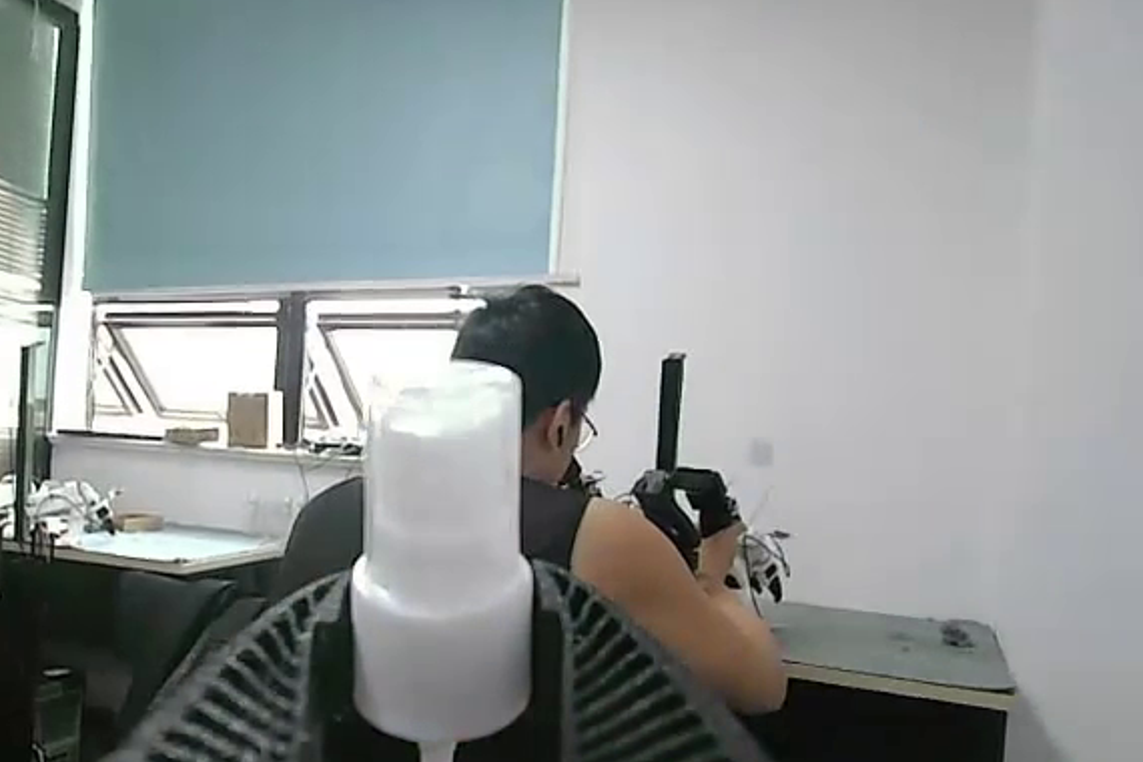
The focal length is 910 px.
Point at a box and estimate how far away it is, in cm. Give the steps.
Position in the image: (253, 416)
Edge pixels: (254, 394), (254, 448)
Apparent span = 448 − 394 = 54 px
Actual span ≈ 16.4 cm
Depth = focal length × actual span ÷ apparent span = 910 × 16.4 ÷ 54 = 276.4 cm
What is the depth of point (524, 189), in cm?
226.6
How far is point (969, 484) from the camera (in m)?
1.78
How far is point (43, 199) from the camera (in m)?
2.99
